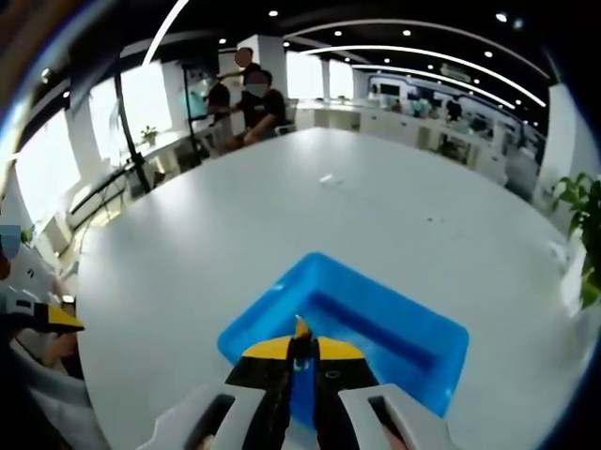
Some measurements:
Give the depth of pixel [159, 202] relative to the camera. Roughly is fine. Approximately 0.42 meters.
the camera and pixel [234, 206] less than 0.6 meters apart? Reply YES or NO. YES.
